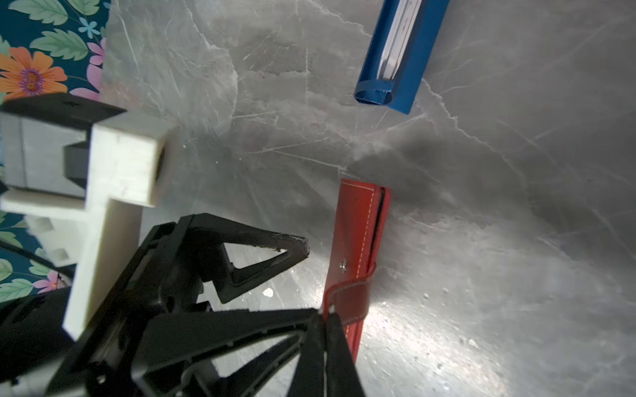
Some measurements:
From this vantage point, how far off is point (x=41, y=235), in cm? Point (x=41, y=235) sits about 9.6 cm away.
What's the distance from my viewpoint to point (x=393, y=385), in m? Depth: 0.193 m.
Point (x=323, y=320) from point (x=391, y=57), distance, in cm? approx 13.6 cm
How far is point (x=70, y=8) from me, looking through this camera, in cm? I'd say 45.6 cm.
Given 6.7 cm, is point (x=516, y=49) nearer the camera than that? no
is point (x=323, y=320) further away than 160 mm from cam no
